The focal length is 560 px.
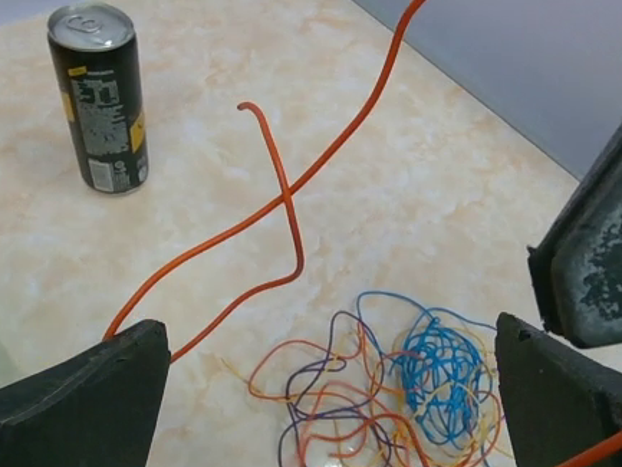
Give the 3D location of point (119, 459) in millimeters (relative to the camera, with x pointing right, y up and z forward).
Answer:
(-40, -47, 114)

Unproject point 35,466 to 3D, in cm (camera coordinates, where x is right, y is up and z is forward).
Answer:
(-4.1, -3.5, 8.3)

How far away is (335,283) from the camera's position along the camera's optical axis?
0.472 m

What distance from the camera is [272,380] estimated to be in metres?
0.414

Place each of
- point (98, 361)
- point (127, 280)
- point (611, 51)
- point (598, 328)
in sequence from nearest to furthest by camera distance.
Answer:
point (598, 328) < point (98, 361) < point (127, 280) < point (611, 51)

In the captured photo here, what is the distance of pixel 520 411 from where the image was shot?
0.124m

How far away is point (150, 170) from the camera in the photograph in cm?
50.9

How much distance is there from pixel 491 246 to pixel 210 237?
0.260 meters

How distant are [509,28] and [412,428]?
47.5 centimetres

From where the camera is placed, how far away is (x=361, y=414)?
16.13 inches

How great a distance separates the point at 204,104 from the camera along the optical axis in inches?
22.35

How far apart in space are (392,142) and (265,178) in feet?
0.478

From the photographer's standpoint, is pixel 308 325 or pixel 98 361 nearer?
pixel 98 361

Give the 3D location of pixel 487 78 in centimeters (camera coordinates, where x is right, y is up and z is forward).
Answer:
(22.0, 19.3, 70.1)

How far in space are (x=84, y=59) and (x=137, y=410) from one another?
1.022 feet

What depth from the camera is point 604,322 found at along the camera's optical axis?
0.219ft

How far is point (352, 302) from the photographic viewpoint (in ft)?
1.522

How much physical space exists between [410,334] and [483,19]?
420 millimetres

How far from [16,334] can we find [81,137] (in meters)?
0.152

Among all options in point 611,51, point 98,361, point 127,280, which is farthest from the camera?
point 611,51

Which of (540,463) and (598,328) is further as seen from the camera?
(540,463)

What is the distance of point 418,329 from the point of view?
1.506 ft
